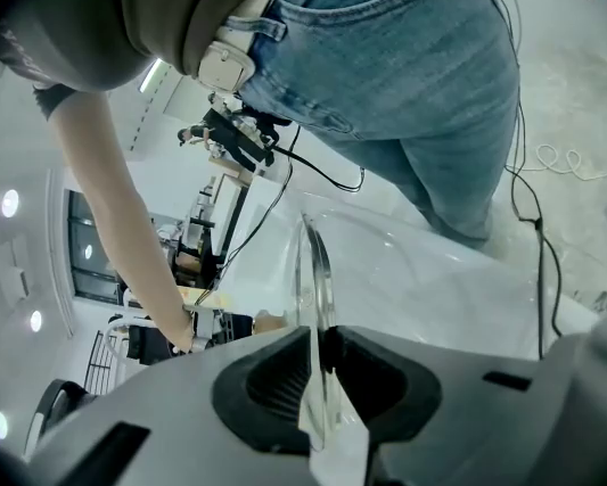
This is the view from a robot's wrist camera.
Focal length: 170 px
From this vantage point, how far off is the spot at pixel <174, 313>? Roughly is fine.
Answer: 0.22 metres
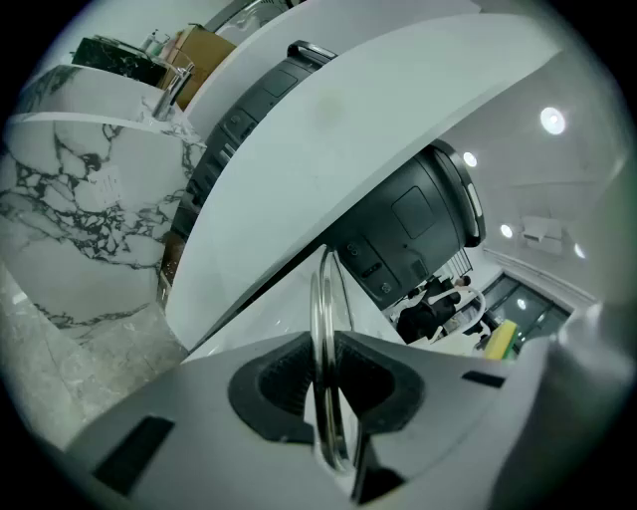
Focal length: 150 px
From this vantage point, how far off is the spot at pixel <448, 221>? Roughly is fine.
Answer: 0.44 metres
